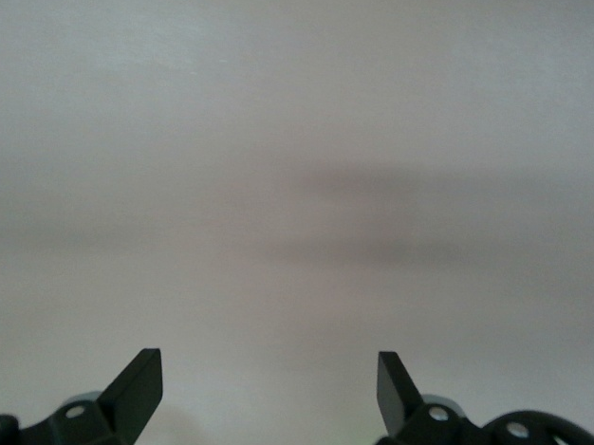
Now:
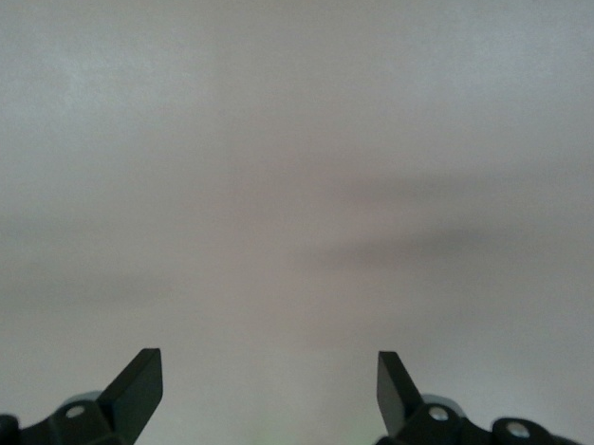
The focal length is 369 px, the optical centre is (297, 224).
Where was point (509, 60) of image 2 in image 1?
out of view
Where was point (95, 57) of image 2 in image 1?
[325, 70]
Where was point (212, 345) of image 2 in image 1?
[358, 353]
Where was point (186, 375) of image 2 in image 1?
[326, 377]
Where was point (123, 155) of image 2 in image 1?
[327, 166]
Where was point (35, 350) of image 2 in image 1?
[193, 335]
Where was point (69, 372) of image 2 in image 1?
[219, 360]
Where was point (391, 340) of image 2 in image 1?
[526, 370]
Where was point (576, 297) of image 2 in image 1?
out of view
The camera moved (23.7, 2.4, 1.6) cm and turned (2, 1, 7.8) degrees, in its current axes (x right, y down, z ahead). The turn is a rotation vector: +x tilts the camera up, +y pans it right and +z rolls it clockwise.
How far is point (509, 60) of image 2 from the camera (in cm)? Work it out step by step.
In image 1: out of view, so can't triangulate
Depth by eye ~ 45.1 cm
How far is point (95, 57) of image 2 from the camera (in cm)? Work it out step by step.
In image 1: (325, 70)
Lens distortion: small
With the camera's turn undone = (325, 70) rotated by (-2, -1, -7.8) degrees = (298, 83)
Shift in x = 298 - 95 = 203 px
Pixels from centre = 298 - 297 = 1 px
Depth = (focal length * move right - pixels from centre * move ahead) / shift = (369 * 23.7 - 1 * 1.6) / 203 = (8745.3 - 1.6) / 203 = 8743.7 / 203 = 43.1 cm
